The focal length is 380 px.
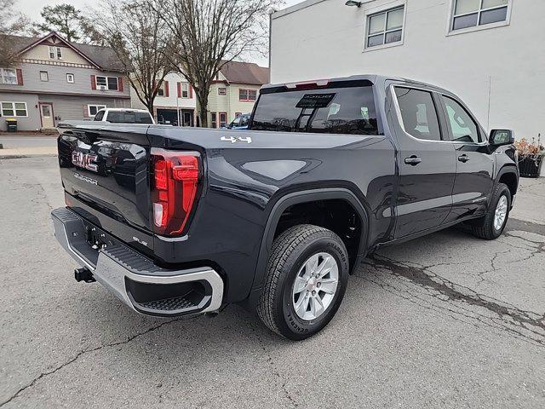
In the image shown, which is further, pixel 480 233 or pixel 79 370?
pixel 480 233

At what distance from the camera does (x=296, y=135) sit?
2.58 metres

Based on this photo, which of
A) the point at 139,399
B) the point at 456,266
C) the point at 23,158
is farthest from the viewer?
the point at 23,158

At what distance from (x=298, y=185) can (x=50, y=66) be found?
3841cm

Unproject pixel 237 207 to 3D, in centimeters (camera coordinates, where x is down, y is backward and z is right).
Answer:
(2, -221, -20)

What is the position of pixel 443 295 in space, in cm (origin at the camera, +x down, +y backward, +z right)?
(85, -358, 159)

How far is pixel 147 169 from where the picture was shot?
209 centimetres

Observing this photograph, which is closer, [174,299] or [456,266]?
[174,299]

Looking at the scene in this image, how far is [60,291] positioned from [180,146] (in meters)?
2.35

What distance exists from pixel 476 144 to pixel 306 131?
210cm

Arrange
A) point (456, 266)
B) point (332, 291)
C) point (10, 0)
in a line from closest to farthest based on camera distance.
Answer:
1. point (332, 291)
2. point (456, 266)
3. point (10, 0)

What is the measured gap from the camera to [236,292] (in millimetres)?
2352

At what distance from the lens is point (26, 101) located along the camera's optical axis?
108ft

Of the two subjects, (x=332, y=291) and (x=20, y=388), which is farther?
(x=332, y=291)

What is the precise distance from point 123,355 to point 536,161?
12.6 metres

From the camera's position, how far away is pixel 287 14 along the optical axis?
19812 millimetres

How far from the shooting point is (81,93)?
113ft

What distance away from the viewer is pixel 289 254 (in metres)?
2.54

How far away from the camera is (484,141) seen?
468 cm

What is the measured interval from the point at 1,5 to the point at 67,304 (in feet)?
78.9

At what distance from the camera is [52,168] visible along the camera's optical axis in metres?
12.2

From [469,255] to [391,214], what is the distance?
6.46 feet

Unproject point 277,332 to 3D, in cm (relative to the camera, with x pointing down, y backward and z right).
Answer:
(88, -264, 3)
